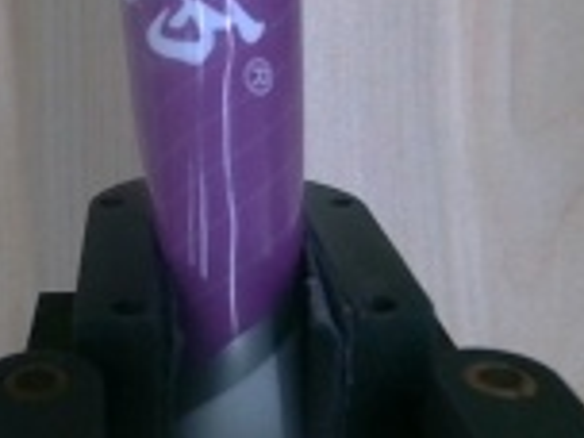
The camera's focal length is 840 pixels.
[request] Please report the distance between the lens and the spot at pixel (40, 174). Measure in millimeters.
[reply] 151 mm
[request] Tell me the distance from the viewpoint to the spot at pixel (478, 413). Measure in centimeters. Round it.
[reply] 7 cm
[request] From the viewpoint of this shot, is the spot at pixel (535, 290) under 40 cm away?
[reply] yes
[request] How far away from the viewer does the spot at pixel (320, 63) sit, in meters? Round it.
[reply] 0.16 m
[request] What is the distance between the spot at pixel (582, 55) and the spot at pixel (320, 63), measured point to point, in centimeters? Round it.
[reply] 5 cm
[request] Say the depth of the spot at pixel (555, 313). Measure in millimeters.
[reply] 178 mm
